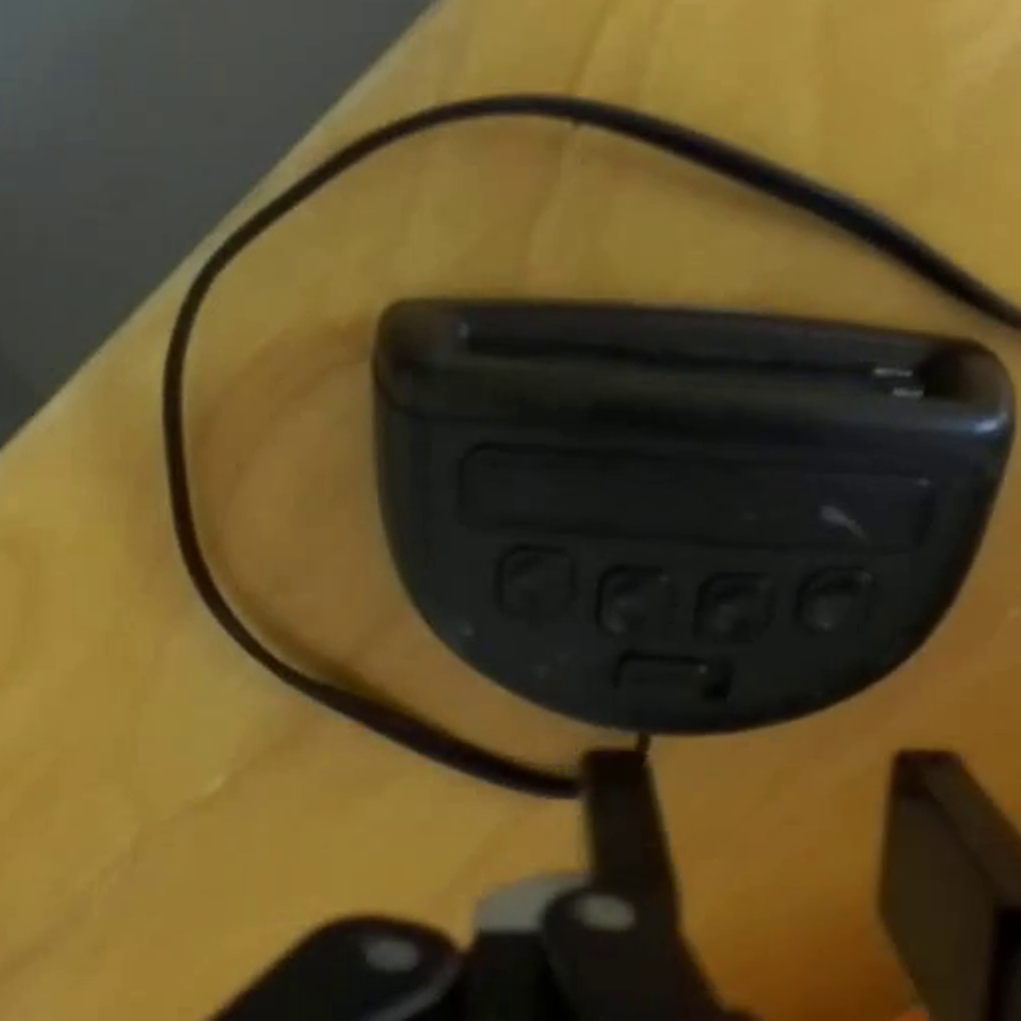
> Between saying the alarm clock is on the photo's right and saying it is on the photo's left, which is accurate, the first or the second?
The first.
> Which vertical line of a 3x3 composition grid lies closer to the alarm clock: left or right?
Right.
